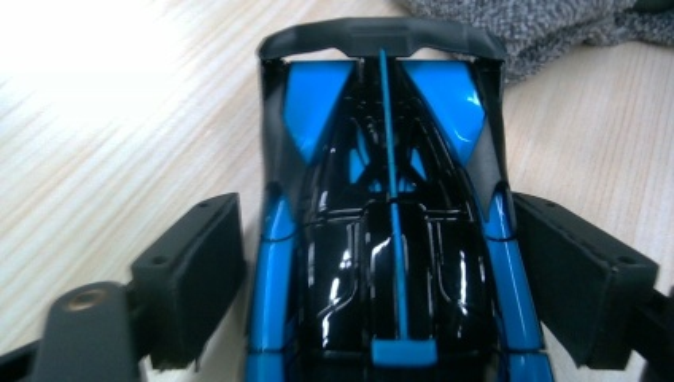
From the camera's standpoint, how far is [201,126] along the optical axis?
12.5cm

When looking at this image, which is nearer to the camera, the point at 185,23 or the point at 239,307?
the point at 239,307

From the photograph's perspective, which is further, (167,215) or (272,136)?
(167,215)

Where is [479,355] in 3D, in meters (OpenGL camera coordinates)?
(0.028, -0.032, -0.067)

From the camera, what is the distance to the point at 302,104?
0.084 meters

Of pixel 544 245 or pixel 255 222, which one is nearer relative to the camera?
pixel 544 245

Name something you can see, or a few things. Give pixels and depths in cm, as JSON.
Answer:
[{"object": "grey cloth", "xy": [525, 27], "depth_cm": 10.6}]

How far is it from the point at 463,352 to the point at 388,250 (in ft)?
0.079

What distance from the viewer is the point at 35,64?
0.447 ft

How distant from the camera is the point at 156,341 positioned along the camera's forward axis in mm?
63

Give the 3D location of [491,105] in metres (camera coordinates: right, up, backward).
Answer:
(0.037, 0.021, -0.083)

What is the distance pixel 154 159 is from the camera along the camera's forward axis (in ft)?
0.389

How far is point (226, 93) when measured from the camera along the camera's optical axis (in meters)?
0.131

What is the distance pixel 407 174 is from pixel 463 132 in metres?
0.017

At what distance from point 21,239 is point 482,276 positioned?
0.132 m

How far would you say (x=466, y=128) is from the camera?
8.0 centimetres

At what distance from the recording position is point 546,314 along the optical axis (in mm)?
75

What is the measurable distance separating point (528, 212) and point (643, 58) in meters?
0.118
